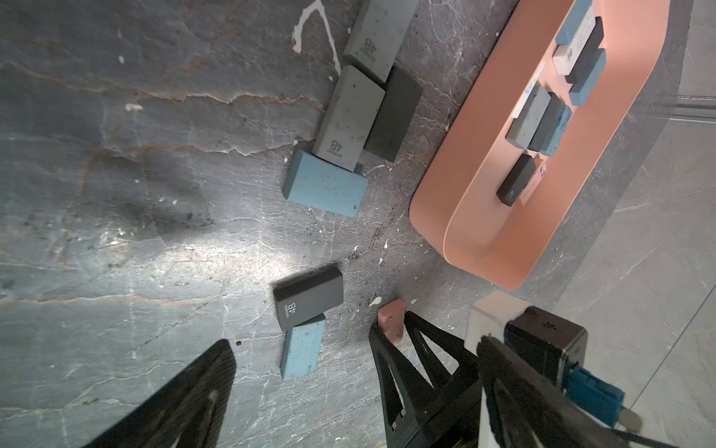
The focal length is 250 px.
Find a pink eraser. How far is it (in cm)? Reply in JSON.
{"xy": [391, 314], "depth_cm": 21.6}
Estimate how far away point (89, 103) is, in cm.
8.6
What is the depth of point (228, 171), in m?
0.116
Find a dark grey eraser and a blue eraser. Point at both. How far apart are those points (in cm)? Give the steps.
Dark grey eraser: pixel (404, 90), depth ≈ 14.1 cm
Blue eraser: pixel (322, 185), depth ≈ 13.4 cm
Gap across the image ≈ 6.8 cm
Depth gap = 14.1 - 13.4 = 0.7 cm
Total distance = √(gap across the image² + depth gap²) = √(6.8² + 0.7²) = 6.8 cm
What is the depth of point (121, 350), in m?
0.120
